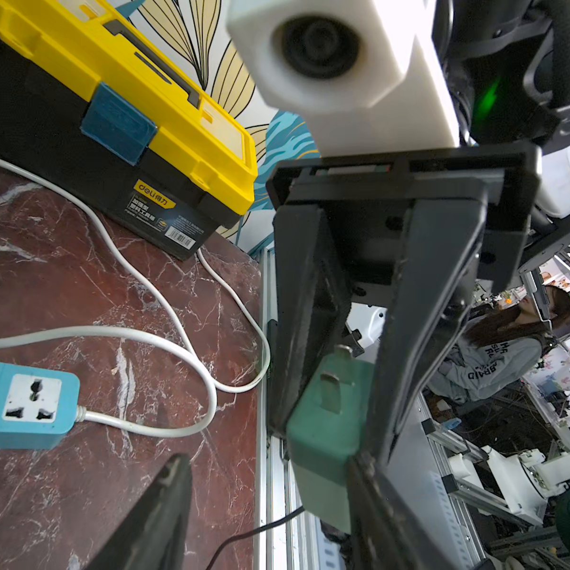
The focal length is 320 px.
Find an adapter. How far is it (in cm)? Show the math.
Pixel: (326, 434)
Opposite edges: (286, 433), (359, 443)
Size in the image = sqrt((359 - 286)^2 + (443 - 433)^2) = 74 px
Real size: about 2.3 cm
Depth = focal length * real size / size in the image = 320 * 2.3 / 74 = 9.9 cm
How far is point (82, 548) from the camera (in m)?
0.243
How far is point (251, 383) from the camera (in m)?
0.458
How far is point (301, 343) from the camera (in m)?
0.115
